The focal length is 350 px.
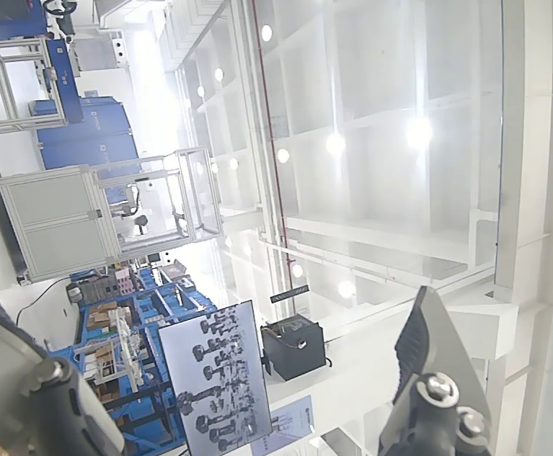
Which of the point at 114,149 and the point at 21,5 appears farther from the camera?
the point at 114,149

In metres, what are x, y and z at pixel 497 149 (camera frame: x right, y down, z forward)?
(2.496, -0.883, 4.154)

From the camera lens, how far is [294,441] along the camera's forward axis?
3.08 m

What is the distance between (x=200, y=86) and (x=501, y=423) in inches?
328.29

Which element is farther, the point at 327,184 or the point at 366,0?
the point at 327,184

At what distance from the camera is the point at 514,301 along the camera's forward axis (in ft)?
13.70

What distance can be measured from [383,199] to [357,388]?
2.95 m

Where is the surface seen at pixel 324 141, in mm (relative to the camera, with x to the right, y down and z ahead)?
(786, -1408, 5973)

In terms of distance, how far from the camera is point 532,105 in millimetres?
3562

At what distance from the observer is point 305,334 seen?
325.9cm

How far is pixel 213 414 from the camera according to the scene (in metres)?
2.35

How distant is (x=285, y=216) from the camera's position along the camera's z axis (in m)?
7.17

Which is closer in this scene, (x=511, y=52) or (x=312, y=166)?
(x=511, y=52)

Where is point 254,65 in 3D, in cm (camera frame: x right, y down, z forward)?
(-40.7, -288.5, 648.7)

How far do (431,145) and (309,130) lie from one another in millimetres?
2101

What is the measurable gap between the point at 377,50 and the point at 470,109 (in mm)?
1383

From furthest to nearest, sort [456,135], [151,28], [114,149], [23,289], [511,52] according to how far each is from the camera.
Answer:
[151,28]
[114,149]
[456,135]
[511,52]
[23,289]

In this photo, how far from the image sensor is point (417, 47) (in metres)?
4.22

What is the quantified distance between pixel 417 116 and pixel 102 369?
14.797ft

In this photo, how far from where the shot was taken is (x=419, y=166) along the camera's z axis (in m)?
4.75

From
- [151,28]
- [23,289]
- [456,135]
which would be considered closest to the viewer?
[23,289]

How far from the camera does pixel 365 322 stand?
3.84 meters

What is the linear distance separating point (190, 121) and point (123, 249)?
220.49 inches
